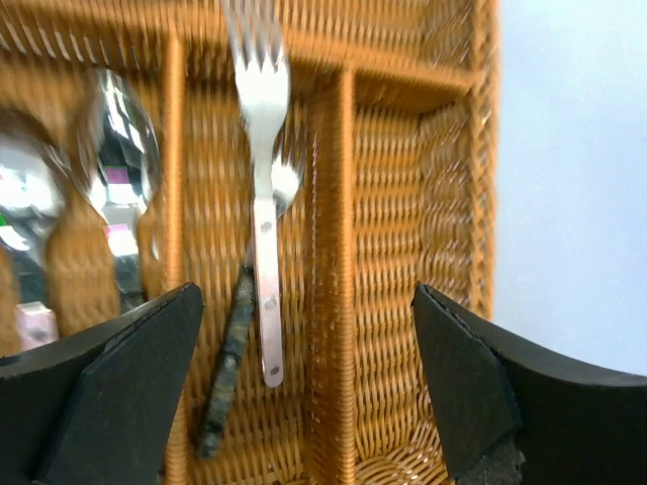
Along the camera's viewing axis, the shiny spoon located at (121, 141) is 186 mm out.
The camera is separated from point (547, 338) by 302 mm.
The distance separating the wicker tray located at (487, 152) and the dark handle located at (230, 364) is roughly 203 mm.
The depth at the wicker tray located at (487, 152) is 248 mm.
The distance from the camera to the silver fork located at (265, 253) is 224 mm.
Relative to the camera, the dark handle located at (230, 364) sits at a depth of 230 mm.
The silver fork located at (265, 253) and the shiny spoon located at (121, 141) sit about 91 mm from each other.
The distance between the camera and point (376, 471) comes out to 273 mm.
